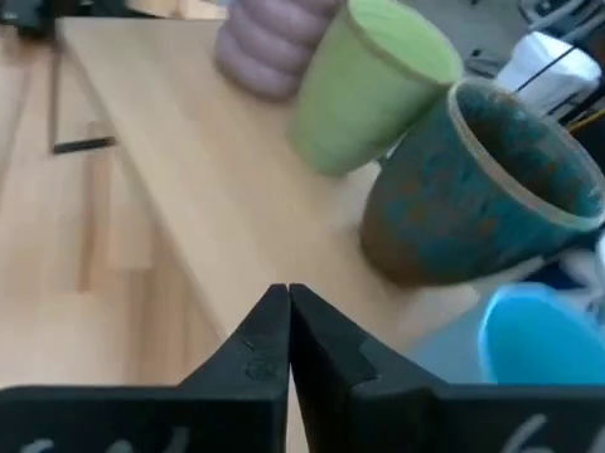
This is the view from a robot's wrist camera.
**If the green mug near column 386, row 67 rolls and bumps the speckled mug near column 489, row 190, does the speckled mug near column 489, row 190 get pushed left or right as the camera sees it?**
Right.

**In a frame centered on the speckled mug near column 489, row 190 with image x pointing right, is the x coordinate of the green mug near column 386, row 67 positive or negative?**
Negative.

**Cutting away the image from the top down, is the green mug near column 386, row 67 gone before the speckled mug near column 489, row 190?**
Yes.

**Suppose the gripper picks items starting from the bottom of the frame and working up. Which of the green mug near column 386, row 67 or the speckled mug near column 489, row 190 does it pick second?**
The green mug.

